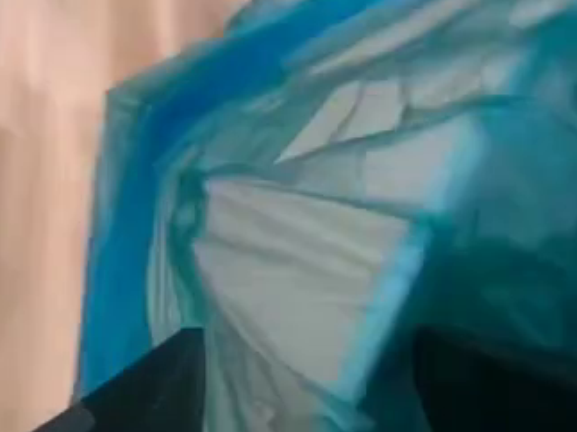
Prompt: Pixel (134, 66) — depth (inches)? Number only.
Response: 19.5

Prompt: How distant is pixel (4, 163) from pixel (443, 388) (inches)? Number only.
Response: 18.6

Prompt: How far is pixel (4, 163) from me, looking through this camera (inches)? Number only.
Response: 18.8

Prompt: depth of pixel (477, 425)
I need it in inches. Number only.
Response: 3.3

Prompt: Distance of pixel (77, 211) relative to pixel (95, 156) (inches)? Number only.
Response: 1.9

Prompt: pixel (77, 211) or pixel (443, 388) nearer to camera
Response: pixel (443, 388)

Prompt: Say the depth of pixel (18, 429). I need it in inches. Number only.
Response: 15.2

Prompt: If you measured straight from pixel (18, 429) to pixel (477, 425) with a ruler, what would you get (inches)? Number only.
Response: 15.4

